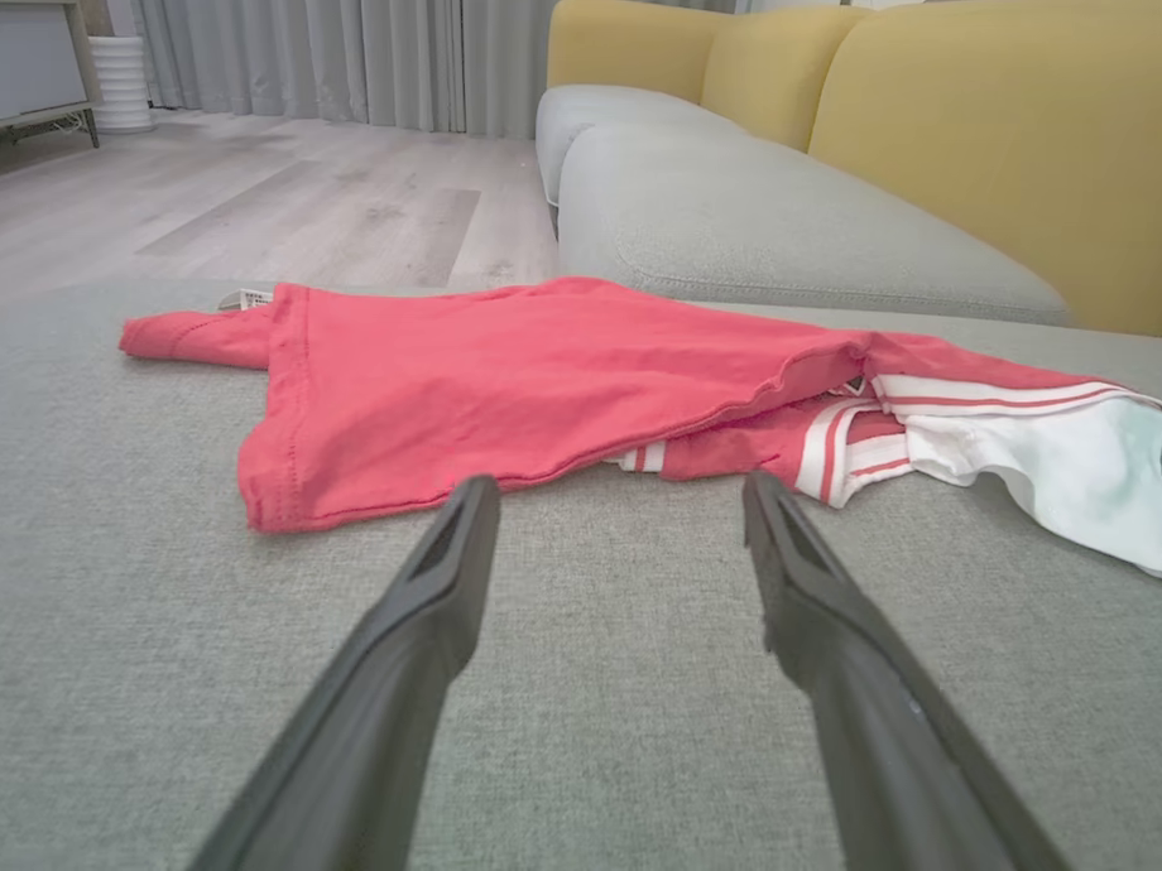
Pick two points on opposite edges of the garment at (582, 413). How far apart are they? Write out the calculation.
Real size ≈ 39.7 cm
Edge pixels: (268, 395), (1159, 448)
Size in pixels = √((1159 - 268)² + (448 - 395)²) = 893 px
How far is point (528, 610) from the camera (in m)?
0.186
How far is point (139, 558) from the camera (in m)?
0.188
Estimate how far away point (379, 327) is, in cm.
30.1
